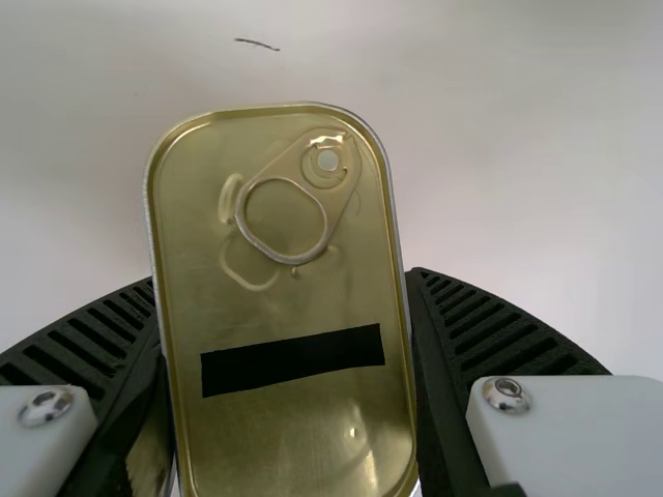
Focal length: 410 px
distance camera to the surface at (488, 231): 25.1cm
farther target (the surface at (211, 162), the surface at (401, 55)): The surface at (401, 55)
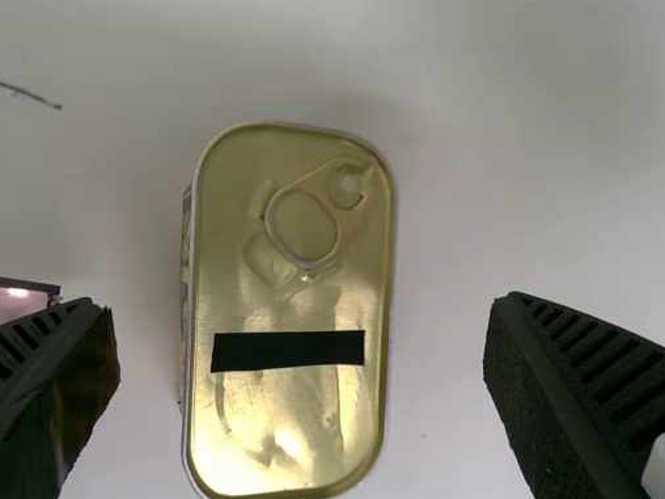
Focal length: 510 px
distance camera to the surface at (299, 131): 12.7cm
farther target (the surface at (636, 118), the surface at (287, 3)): The surface at (636, 118)
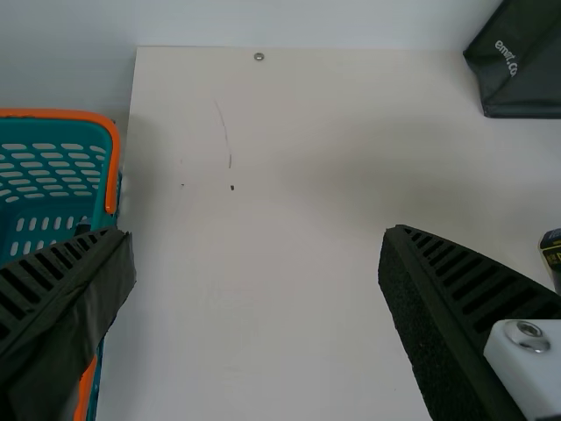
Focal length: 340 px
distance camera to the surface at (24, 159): 43.1cm
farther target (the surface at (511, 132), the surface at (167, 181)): The surface at (511, 132)
